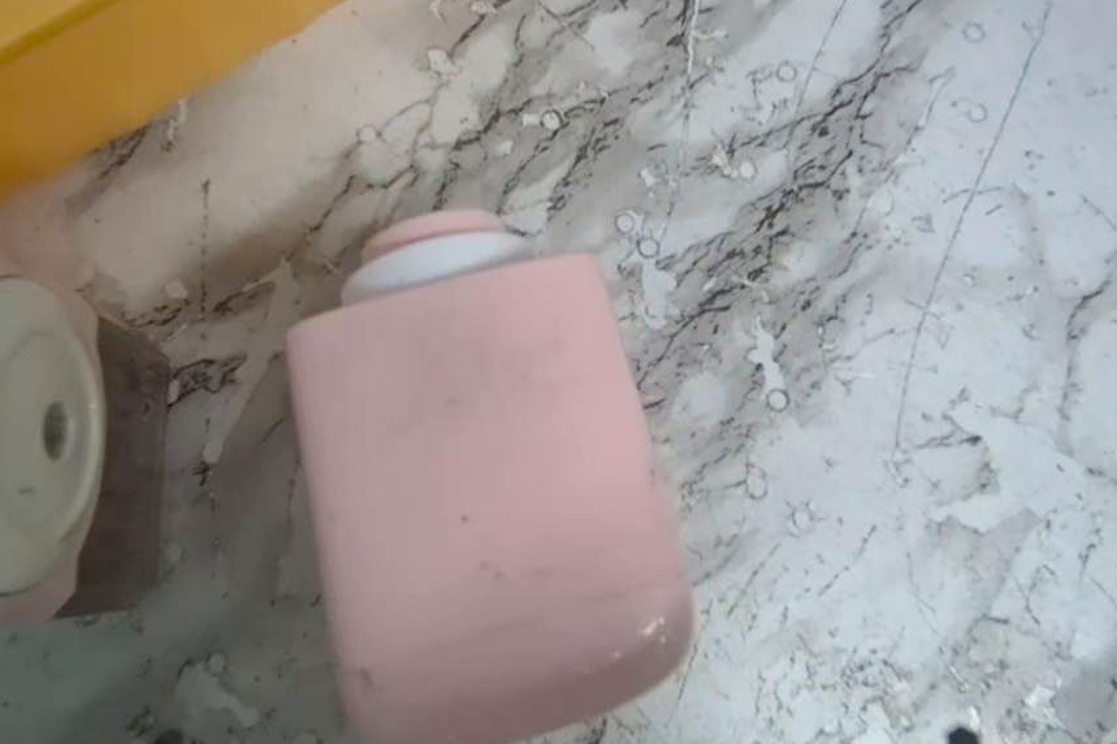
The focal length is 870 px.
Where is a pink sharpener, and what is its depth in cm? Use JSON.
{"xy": [477, 496], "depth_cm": 12.2}
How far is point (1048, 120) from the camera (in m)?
0.227
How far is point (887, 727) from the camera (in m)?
0.191
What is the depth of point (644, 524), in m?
0.125
